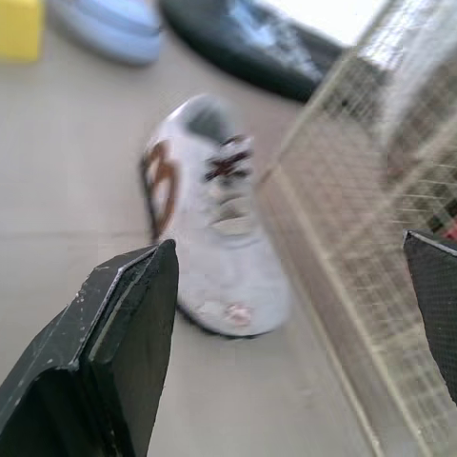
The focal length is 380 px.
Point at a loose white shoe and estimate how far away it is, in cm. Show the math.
Position in the image: (216, 242)
Endpoints: (150, 235), (254, 209)
Size in the image = sqrt((254 - 150)^2 + (235 - 209)^2) = 107 px
Actual size ≈ 7.4 cm
Depth = focal length * actual size / size in the image = 380 * 7.4 / 107 = 26.3 cm
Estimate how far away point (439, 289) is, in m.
0.084
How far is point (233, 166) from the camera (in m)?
0.246
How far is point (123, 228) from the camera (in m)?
0.235
